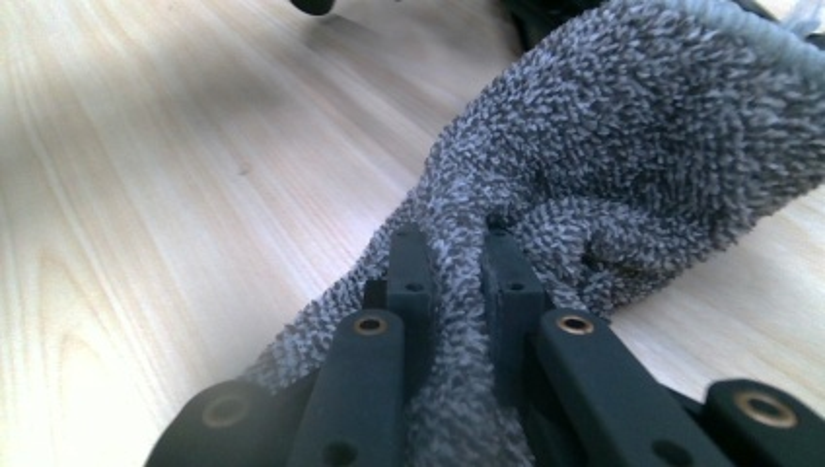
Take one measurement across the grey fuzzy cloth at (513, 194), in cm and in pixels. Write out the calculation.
Real size ≈ 6.0 cm
Opposite edges: (448, 126), (621, 305)
Size in pixels = √((621 - 448)² + (305 - 126)²) = 249 px
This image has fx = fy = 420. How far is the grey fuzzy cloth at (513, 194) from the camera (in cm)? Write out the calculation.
Depth = focal length · real size / size in pixels = 420 · 6.0 / 249 = 10.1 cm
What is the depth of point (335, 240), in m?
0.143
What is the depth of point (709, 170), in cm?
8.7
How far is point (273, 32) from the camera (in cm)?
21.0
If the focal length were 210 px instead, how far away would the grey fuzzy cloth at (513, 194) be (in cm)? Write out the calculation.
Depth = focal length · real size / size in pixels = 210 · 6.0 / 249 = 5.1 cm
